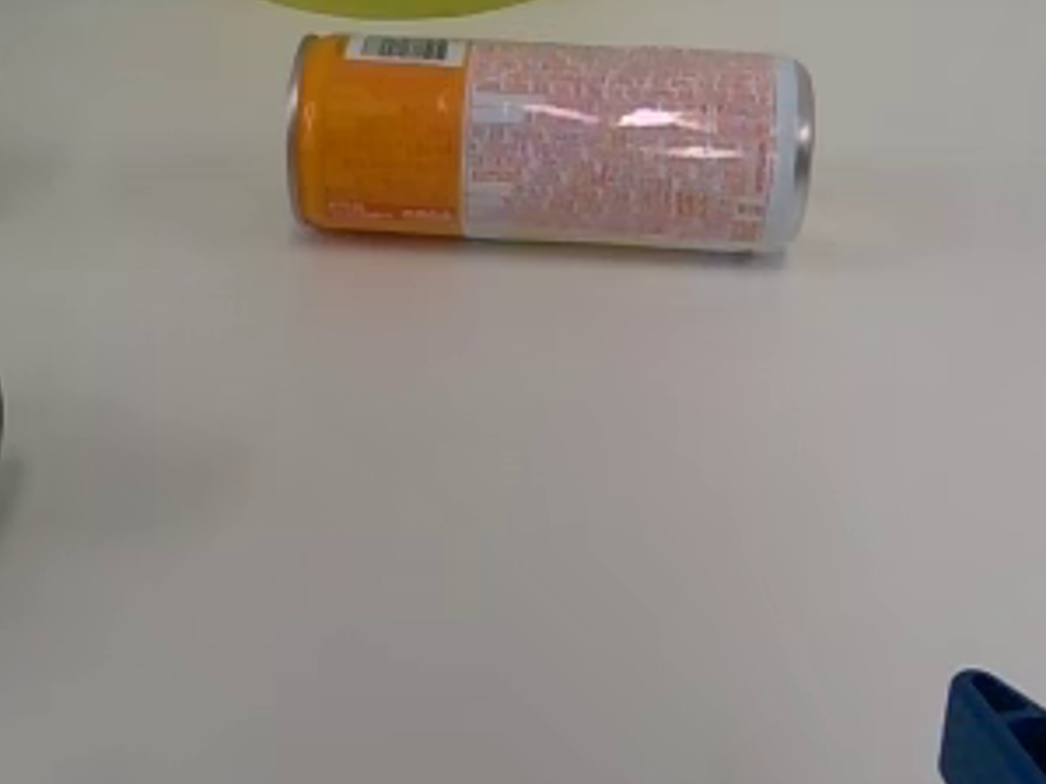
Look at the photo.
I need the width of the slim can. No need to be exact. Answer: I'd estimate 52 mm.
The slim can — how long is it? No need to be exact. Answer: My estimate is 131 mm.
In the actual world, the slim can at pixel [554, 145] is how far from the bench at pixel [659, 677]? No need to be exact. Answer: Best guess: 141 mm.
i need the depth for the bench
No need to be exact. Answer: Around 264 mm.
